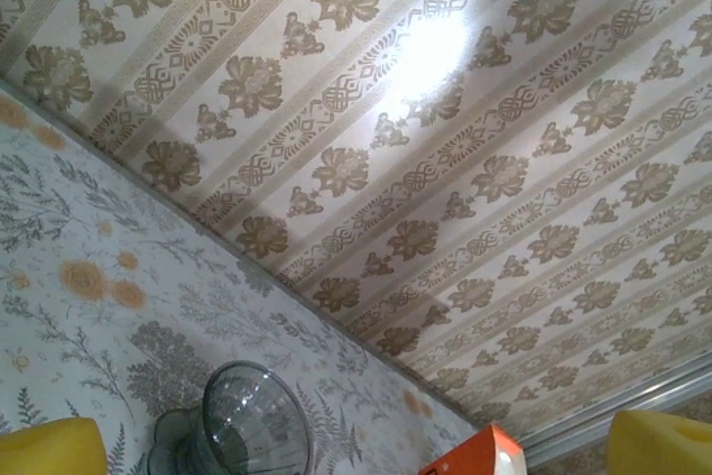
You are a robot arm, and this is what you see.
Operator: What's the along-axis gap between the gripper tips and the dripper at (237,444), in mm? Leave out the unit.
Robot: 231
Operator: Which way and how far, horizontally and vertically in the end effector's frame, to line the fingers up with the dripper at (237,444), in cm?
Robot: left: 8.9, down: 24.7
